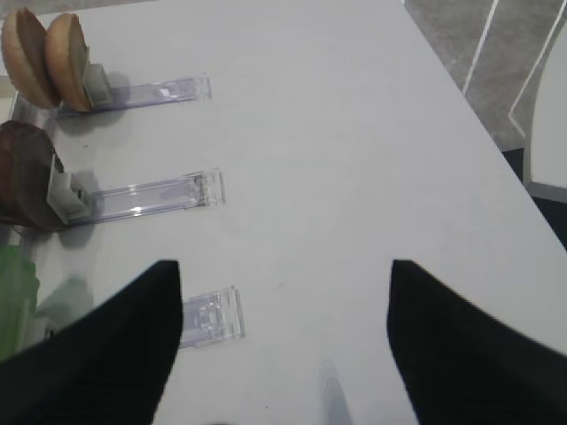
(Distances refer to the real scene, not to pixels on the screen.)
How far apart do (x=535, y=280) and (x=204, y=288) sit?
10.24 inches

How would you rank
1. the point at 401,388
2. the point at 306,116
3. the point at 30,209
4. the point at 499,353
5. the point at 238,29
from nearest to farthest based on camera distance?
the point at 499,353 → the point at 401,388 → the point at 30,209 → the point at 306,116 → the point at 238,29

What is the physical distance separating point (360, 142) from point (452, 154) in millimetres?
89

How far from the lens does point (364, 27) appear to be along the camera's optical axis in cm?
55.3

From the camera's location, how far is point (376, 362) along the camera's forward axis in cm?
30.8

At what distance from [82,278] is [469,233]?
12.75 inches

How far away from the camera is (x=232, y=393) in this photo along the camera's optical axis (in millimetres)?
301

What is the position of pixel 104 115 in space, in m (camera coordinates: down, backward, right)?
(-0.091, -0.473, -0.197)

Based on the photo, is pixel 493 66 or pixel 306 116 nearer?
pixel 306 116

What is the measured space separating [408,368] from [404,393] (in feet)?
0.708

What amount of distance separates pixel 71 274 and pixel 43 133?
0.401ft

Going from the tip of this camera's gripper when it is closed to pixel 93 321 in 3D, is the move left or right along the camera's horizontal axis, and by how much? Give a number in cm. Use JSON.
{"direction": "left", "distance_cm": 3.7}

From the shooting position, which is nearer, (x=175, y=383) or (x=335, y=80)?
(x=175, y=383)

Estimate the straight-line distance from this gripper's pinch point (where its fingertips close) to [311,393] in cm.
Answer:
20.7

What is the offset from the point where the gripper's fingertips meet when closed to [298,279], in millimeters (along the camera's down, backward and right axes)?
(40, -227, 10)

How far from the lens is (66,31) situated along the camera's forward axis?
406mm

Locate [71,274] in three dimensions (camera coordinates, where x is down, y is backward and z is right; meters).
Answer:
(0.062, -0.361, -0.178)

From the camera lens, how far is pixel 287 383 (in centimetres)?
30.3

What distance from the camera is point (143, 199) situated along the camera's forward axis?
0.403 m

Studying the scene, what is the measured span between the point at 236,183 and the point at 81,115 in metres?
0.202

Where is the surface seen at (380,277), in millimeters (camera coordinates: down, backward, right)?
(63, -347, 76)

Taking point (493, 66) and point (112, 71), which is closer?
point (112, 71)

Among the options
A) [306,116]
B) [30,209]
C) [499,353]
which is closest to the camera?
[499,353]

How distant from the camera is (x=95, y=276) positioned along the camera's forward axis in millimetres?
358

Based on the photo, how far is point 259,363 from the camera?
31.2 cm

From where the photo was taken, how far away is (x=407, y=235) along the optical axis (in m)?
0.368

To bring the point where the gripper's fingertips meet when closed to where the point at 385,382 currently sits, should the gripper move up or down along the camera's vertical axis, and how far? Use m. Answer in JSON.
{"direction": "down", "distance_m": 0.101}
